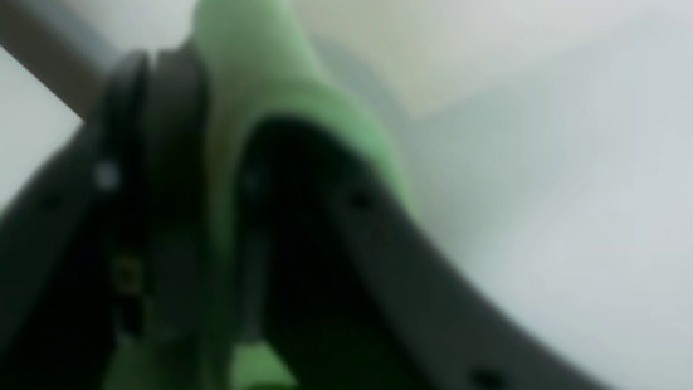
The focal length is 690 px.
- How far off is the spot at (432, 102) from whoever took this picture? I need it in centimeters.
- Approx. 48.7 cm.
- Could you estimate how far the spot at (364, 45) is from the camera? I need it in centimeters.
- Approx. 48.4 cm.
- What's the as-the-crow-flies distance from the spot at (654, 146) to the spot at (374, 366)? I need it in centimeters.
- Approx. 40.5 cm.
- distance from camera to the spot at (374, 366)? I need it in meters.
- Approx. 0.073 m.
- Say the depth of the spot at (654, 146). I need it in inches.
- Approx. 17.2 in.
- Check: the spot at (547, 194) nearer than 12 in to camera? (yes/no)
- No.
